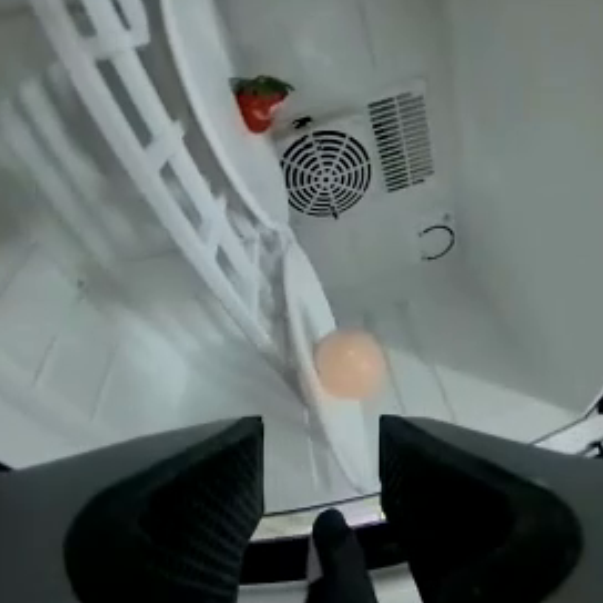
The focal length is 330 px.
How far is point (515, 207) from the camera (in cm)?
23.8
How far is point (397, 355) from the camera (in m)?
0.327
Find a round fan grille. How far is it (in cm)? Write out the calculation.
Pixel: (324, 167)
Opposite edges: (318, 130), (336, 213)
Apparent span = √((336 − 318)² + (213 − 130)²) = 85 px
True span ≈ 7.5 cm
Distance = focal length × true span / apparent span = 330 × 7.5 / 85 = 29.1 cm
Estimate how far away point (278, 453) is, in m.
0.293
